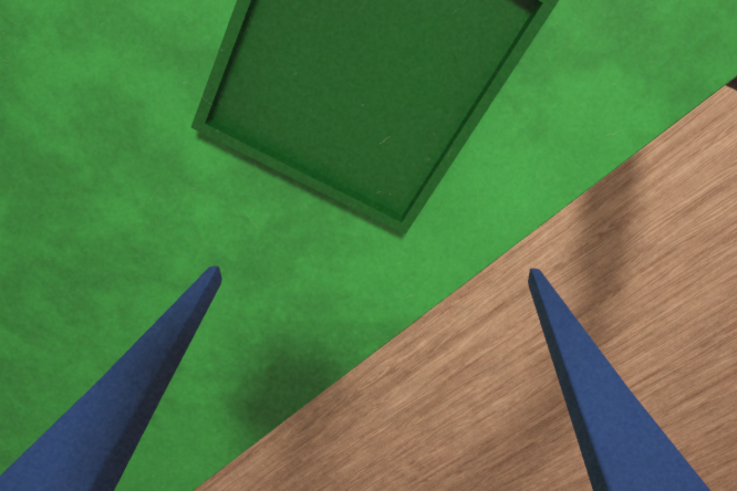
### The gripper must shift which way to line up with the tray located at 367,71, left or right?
left

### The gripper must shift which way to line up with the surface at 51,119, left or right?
left

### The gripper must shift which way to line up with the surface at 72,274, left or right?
left

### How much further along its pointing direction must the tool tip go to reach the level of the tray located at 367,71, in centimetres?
~21.0 cm

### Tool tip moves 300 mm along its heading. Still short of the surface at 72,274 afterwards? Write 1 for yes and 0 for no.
0

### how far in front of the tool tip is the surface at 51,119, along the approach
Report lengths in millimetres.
~214 mm

